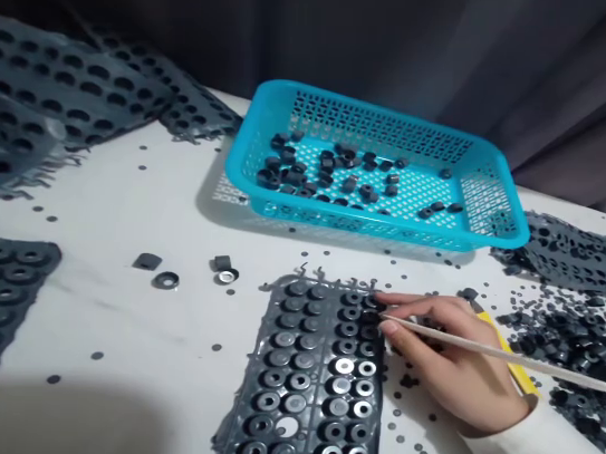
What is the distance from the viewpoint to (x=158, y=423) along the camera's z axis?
0.20 m

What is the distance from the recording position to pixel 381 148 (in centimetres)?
42.2

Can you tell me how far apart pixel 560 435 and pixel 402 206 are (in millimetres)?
291

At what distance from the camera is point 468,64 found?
34.6 cm

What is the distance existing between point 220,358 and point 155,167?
0.23m

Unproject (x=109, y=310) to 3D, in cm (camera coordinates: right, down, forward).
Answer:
(-12.6, 7.5, 24.8)

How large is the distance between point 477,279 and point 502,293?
3.4 centimetres

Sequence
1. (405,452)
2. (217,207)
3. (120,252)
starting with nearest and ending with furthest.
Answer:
(405,452) < (120,252) < (217,207)

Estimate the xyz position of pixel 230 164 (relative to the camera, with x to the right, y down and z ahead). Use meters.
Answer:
(-0.051, -0.060, 0.282)

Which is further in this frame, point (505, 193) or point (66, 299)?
point (505, 193)

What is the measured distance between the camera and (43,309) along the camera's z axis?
242 mm

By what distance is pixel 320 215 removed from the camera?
33.4 centimetres

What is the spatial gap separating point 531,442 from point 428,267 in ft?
0.65

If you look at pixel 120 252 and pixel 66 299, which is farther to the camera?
pixel 120 252

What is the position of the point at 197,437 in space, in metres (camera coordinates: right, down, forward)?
(-0.062, 0.166, 0.200)

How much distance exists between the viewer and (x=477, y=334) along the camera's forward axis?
20.1 cm

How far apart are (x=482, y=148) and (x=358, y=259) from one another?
0.814 ft

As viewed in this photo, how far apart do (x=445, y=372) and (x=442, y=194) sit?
0.957 ft

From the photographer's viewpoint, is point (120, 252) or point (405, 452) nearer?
point (405, 452)

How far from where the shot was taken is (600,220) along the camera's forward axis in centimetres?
46.3

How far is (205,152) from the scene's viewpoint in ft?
1.20

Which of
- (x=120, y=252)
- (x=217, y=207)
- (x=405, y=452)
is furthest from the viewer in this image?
(x=217, y=207)

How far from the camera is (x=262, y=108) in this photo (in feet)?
1.12
